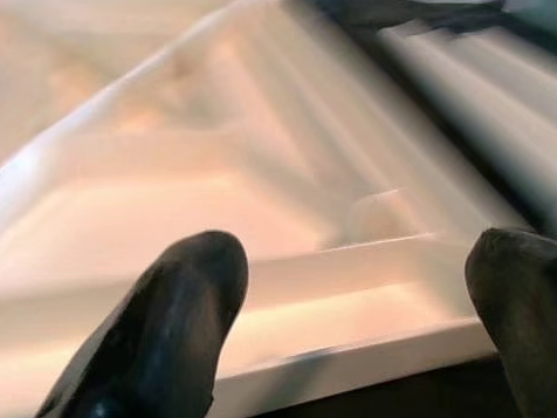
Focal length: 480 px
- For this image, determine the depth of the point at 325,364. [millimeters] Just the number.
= 140
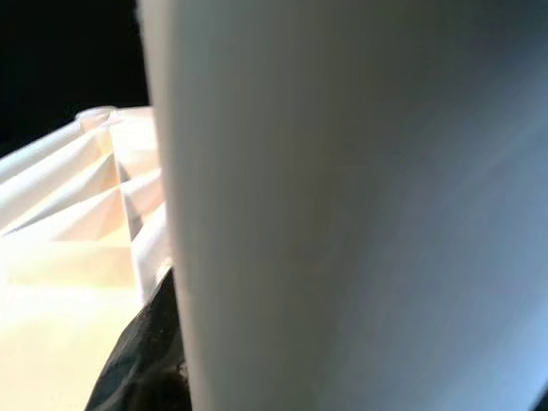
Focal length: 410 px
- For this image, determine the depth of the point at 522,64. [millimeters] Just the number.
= 51
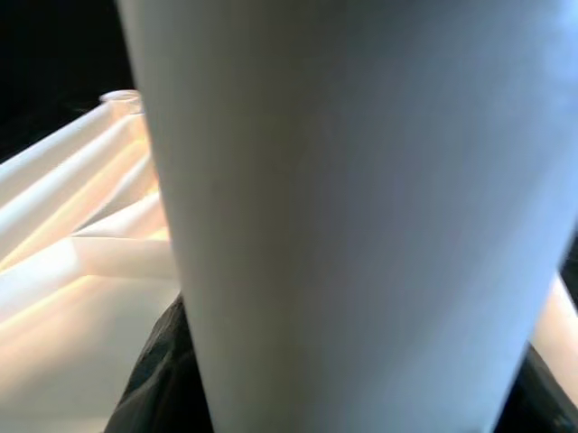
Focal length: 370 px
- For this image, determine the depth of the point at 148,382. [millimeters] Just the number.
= 58
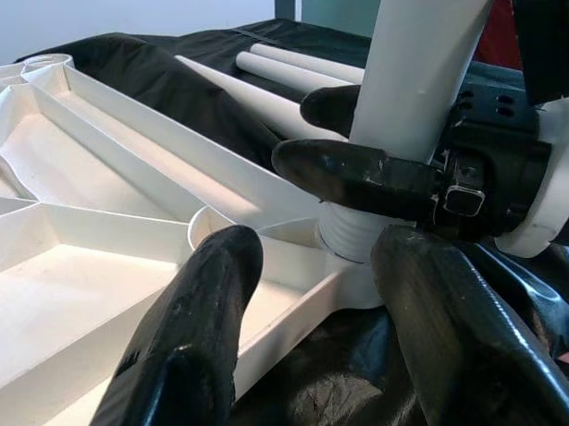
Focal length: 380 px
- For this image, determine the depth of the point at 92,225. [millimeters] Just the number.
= 191
